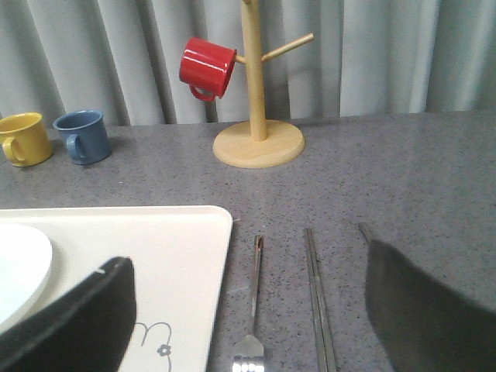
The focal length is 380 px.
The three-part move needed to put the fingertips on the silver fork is 1 mm left, 177 mm down and 153 mm forward.
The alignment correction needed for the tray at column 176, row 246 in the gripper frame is 84 mm left and 154 mm down.
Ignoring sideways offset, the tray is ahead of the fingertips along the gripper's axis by 279 mm.
